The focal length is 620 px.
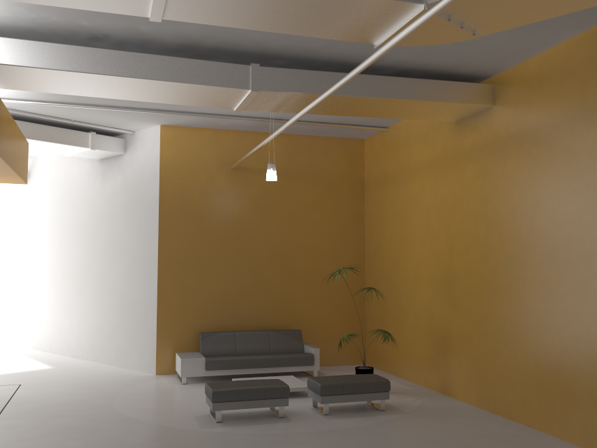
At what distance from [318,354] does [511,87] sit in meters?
5.52

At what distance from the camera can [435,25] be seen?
18.2ft

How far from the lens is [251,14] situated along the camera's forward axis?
17.5 feet

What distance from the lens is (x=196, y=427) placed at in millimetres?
7446

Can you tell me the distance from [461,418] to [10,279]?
11.9 meters

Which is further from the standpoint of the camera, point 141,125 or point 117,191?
point 117,191

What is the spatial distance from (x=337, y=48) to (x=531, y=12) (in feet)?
8.34

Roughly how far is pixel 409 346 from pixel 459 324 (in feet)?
5.44

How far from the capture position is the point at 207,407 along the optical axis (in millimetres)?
8468

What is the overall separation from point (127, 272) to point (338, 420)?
5.68 metres

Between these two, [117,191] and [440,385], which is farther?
[117,191]

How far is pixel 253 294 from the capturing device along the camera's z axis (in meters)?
11.6

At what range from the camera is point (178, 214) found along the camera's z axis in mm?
11281

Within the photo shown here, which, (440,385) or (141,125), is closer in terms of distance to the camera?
(440,385)

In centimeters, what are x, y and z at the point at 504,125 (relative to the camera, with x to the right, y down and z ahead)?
(269, -130, 807)

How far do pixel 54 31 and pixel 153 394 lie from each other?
5375mm

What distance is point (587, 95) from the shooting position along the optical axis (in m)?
6.67

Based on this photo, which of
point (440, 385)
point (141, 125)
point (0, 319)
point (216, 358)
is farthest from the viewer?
point (0, 319)

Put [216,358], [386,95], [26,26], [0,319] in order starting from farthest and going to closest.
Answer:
[0,319] → [216,358] → [386,95] → [26,26]

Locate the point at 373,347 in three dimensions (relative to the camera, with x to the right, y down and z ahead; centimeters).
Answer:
(144, 236, 1183)

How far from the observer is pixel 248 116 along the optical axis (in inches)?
417

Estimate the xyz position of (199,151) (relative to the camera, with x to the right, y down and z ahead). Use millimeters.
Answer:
(-1836, -1345, 11471)

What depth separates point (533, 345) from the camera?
24.3ft
